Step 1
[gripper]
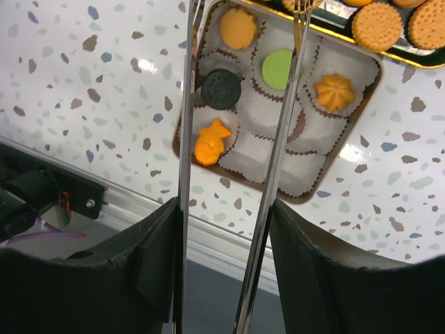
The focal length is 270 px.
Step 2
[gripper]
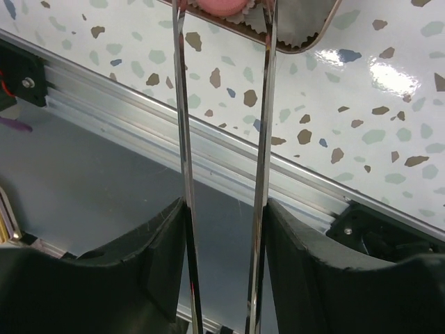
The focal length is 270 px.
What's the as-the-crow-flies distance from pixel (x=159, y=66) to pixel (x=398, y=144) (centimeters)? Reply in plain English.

Just about 25.6 cm.

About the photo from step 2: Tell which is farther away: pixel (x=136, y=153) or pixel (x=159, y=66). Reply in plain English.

Pixel (x=136, y=153) is deeper.

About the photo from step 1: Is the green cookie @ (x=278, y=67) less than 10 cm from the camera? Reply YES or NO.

NO

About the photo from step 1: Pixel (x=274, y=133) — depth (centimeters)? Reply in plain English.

It's roughly 33.7 cm from the lens.

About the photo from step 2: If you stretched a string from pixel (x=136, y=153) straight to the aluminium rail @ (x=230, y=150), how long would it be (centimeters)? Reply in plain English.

~13.9 cm

